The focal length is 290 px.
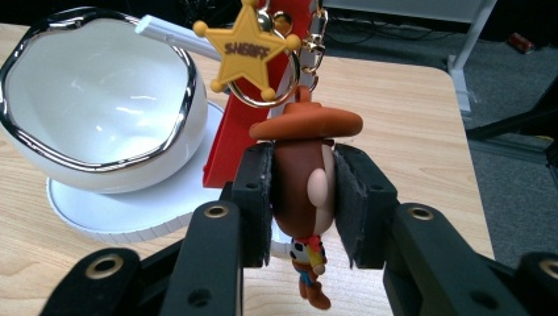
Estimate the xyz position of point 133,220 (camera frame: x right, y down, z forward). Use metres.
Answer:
(-0.110, 0.047, 0.216)

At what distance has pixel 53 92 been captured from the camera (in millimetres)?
215

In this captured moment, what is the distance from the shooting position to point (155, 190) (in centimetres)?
23.3

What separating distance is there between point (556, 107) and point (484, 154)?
242mm

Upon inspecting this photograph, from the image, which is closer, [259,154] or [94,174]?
[259,154]

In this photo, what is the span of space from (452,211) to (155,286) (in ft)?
0.76

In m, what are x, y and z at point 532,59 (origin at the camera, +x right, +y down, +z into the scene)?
(1.324, -0.514, 1.477)

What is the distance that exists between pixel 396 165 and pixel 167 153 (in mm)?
194

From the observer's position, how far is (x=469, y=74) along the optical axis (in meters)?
1.40

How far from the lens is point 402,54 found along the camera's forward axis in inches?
60.52

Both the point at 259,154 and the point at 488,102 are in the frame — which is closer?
the point at 259,154

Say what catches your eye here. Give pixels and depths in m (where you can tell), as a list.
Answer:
- red strap (227,149)
- yellow sheriff star (246,42)
- glossy white bowl (99,104): 0.247 m

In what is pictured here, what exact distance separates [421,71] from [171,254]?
374mm

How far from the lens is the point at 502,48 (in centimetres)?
156.1

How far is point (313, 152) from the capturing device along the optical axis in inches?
3.72

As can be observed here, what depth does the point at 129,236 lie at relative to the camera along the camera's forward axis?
0.21m

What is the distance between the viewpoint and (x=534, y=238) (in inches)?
33.32
